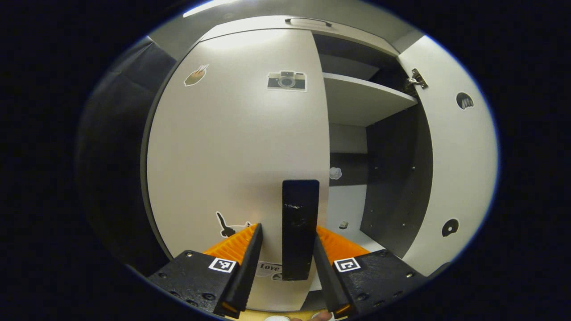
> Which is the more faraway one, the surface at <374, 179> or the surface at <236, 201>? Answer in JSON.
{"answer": "surface at <374, 179>"}
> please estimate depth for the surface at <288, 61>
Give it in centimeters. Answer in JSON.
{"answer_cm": 13.8}
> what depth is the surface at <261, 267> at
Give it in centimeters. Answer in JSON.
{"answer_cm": 13.5}
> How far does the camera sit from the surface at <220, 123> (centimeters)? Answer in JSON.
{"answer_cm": 13.9}
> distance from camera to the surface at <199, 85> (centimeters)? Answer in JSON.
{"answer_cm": 14.0}
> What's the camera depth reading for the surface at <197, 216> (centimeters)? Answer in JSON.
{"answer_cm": 13.9}
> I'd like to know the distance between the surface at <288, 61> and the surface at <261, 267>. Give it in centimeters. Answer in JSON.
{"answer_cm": 30.2}
